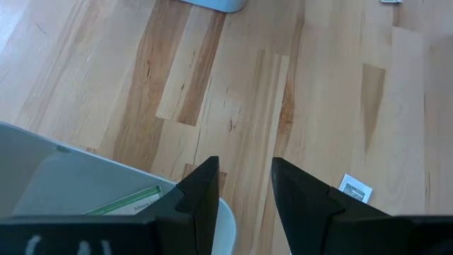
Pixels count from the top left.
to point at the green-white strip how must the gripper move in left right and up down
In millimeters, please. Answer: 109 to the left; 83 down
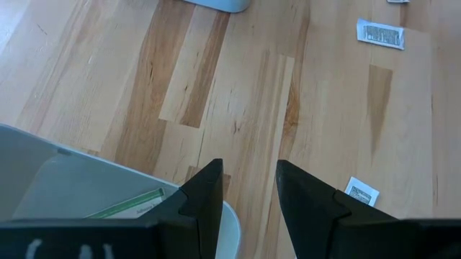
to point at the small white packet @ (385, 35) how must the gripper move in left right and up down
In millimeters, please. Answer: 188 to the right; 71 up
